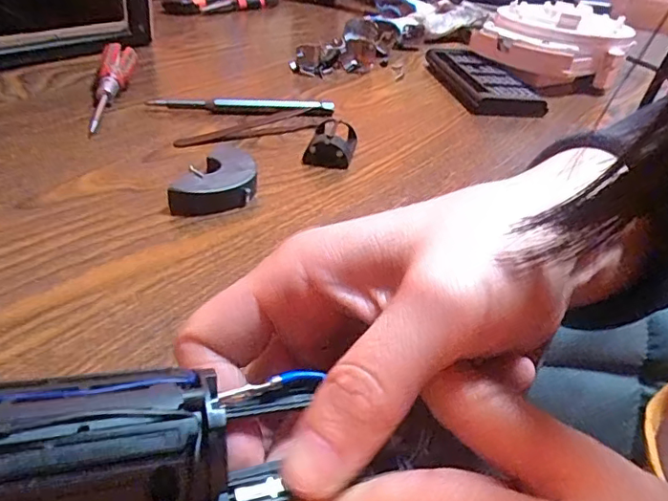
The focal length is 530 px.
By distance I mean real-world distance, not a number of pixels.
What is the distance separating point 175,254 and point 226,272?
0.028 metres

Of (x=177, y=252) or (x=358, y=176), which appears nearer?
(x=177, y=252)

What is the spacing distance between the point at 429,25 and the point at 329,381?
2.018 ft

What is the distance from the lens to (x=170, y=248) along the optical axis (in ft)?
0.827

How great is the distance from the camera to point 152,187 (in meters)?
0.299

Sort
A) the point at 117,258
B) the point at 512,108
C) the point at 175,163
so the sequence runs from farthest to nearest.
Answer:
the point at 512,108 > the point at 175,163 > the point at 117,258

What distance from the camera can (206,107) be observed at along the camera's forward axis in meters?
0.398

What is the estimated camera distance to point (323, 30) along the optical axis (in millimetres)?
705

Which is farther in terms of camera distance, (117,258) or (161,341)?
(117,258)

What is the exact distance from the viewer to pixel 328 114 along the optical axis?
41.5 centimetres

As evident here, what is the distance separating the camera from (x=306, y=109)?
16.20 inches

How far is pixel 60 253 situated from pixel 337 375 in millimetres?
175

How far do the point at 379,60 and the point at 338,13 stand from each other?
257 mm

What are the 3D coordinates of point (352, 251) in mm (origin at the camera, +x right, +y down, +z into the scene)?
(5, 0, 136)

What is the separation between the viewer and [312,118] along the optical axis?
408mm

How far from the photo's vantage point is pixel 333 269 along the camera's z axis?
5.33 inches

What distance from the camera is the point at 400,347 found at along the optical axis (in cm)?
11.6

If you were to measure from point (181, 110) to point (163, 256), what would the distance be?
0.613ft

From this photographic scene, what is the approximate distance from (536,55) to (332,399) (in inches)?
19.90

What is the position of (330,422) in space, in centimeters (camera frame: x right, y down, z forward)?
(-0.1, 3.6, 11.3)

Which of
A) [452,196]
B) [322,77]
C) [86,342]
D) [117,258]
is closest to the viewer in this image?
[452,196]

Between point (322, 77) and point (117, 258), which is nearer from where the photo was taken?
point (117, 258)

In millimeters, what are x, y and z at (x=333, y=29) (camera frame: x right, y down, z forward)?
(-1, -296, 715)
